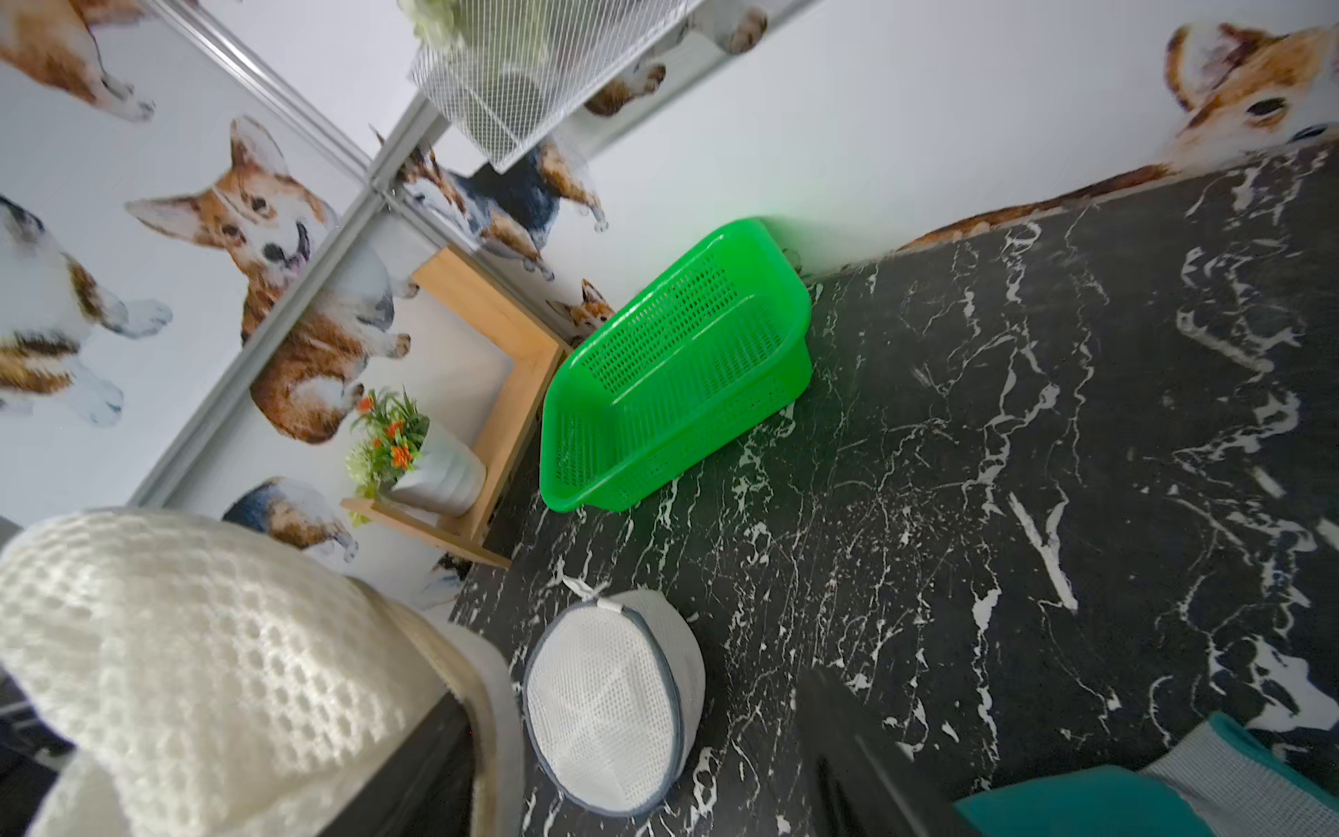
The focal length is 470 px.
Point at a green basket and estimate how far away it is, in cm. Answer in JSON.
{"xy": [694, 361], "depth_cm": 67.5}
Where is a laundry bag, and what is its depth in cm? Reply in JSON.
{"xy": [616, 675], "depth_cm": 39.1}
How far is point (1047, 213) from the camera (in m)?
0.448
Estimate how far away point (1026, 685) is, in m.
0.295
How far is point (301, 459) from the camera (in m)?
0.701
